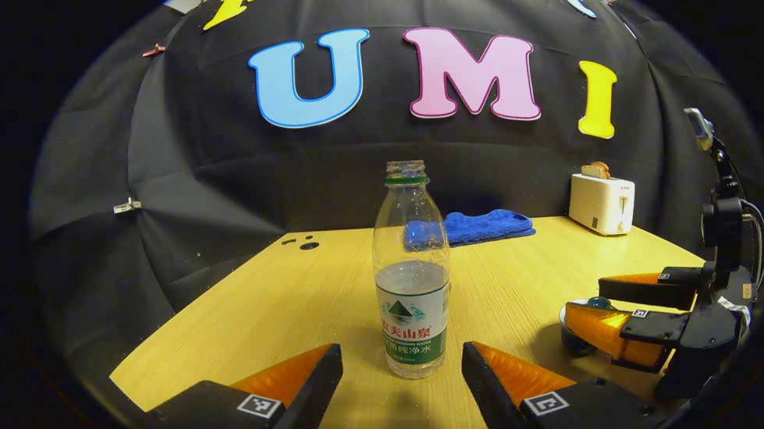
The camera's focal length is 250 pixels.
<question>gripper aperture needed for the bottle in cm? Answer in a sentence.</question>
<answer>From the image, the width of the bottle is estimated at 5.4 centimetres.</answer>
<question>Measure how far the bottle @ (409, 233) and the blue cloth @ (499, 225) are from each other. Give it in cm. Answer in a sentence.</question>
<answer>Measured in 3D, the distance from the bottle @ (409, 233) to the blue cloth @ (499, 225) is 46.2 centimetres.</answer>
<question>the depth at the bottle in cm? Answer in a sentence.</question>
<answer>The distance between the lens and the bottle is 16.6 centimetres.</answer>
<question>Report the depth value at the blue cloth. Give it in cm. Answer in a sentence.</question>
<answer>The blue cloth appears at a camera distance of 55.9 centimetres.</answer>
